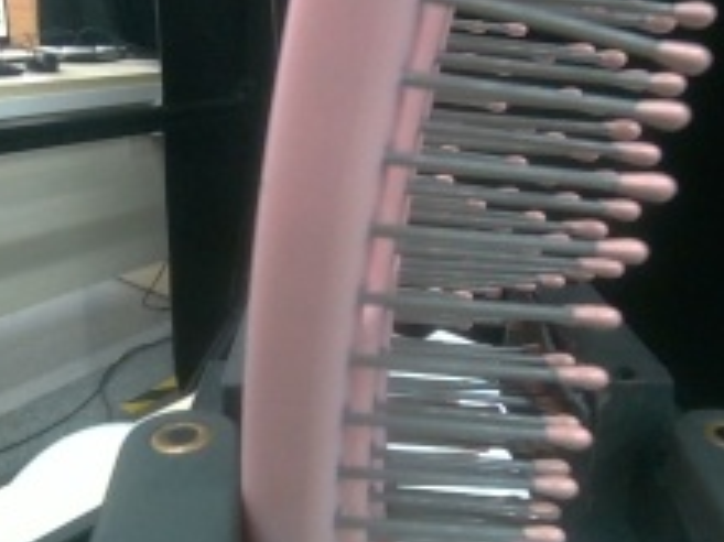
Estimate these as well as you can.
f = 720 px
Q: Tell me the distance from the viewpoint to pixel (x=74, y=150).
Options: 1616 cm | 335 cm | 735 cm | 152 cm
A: 152 cm
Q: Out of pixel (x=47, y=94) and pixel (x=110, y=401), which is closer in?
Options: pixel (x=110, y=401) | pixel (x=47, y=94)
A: pixel (x=47, y=94)
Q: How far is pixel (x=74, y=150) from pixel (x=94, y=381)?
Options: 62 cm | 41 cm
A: 62 cm
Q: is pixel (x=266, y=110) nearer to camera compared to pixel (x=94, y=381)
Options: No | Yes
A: Yes
